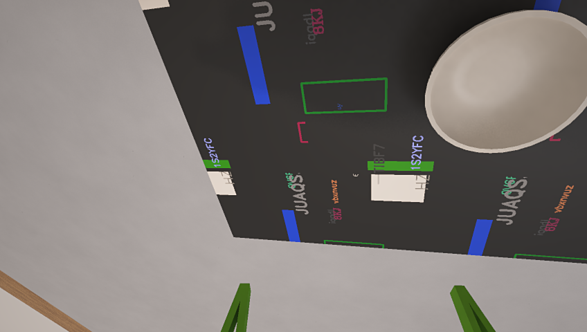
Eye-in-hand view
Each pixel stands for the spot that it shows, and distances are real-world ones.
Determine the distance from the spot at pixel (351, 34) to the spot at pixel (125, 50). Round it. 0.17 m
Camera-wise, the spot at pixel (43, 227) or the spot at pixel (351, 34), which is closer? The spot at pixel (351, 34)
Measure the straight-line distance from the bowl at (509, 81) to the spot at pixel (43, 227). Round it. 0.57 m
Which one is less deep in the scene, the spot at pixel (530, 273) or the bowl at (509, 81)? The bowl at (509, 81)
